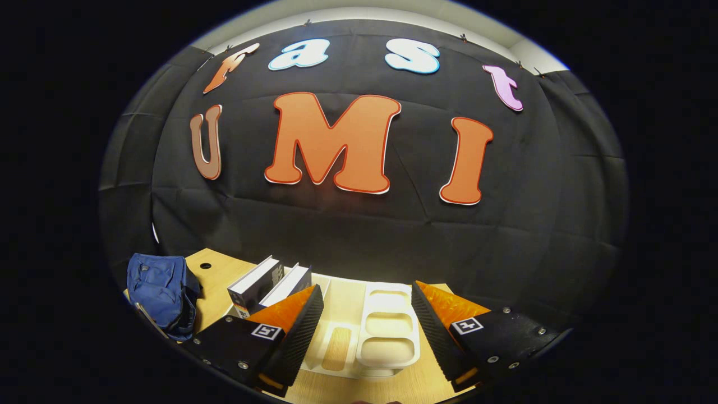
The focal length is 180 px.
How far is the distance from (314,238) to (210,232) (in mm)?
483

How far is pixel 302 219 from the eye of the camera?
0.53m

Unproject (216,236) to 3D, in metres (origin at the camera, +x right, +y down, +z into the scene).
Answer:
(-0.594, 0.138, 0.564)

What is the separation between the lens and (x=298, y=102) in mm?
408

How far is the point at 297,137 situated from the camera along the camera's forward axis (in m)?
0.43

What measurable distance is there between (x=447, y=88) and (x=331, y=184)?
1.650ft

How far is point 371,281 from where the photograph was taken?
0.63m

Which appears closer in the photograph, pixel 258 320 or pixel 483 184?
pixel 258 320

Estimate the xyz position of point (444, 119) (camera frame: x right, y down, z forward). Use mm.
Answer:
(242, -286, 422)

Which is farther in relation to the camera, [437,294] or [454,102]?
[454,102]

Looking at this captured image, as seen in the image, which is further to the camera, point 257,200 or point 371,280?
point 371,280

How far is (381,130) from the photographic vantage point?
0.42m

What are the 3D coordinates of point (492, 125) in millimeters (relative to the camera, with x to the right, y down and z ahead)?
(440, -307, 425)

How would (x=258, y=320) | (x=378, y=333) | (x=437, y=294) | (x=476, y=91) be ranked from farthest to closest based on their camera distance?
1. (x=476, y=91)
2. (x=378, y=333)
3. (x=437, y=294)
4. (x=258, y=320)

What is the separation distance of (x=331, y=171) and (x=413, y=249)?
1.220ft

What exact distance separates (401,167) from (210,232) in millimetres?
787

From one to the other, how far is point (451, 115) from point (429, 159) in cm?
17.7

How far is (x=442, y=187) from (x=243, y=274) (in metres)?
0.78

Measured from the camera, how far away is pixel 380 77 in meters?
0.40

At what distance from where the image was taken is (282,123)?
425 millimetres

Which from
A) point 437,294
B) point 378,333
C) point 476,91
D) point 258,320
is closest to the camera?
point 258,320

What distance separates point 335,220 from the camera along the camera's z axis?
0.53 meters

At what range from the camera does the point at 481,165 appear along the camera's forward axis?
0.46m
